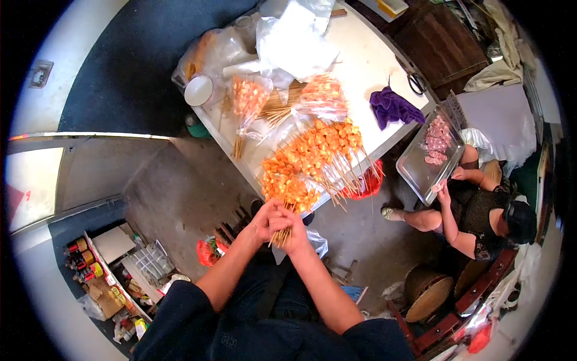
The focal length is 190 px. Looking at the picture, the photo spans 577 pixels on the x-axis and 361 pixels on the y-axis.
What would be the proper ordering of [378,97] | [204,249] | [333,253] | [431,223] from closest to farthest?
[378,97] → [431,223] → [204,249] → [333,253]

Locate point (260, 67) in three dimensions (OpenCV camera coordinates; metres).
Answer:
(-0.095, -0.410, 0.543)

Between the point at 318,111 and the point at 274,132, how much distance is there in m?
0.168

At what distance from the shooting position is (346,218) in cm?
114.8

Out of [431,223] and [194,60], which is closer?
[194,60]

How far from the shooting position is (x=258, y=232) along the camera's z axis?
43.3 cm

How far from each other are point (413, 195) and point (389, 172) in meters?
0.256

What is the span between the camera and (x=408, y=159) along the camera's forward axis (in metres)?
0.750

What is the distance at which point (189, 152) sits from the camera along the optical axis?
1.123 meters

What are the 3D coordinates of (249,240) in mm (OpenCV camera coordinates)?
(-89, 128, 412)

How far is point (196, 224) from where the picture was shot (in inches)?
46.92

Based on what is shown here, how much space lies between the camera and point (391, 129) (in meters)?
0.590

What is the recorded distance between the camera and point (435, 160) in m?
0.703

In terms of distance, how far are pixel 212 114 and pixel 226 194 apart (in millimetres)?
641

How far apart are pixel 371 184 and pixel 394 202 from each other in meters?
0.421

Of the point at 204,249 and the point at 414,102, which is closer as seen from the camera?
the point at 414,102

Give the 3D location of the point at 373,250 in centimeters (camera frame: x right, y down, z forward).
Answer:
(60.5, 45.7, 114.1)

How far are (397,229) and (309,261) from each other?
104.7 centimetres

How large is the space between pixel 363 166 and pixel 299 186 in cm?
25.9

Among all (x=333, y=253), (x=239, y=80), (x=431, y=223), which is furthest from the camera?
(x=333, y=253)

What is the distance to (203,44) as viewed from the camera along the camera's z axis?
1.685ft

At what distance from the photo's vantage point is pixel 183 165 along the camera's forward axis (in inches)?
44.63

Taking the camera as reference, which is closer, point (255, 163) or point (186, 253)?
point (255, 163)
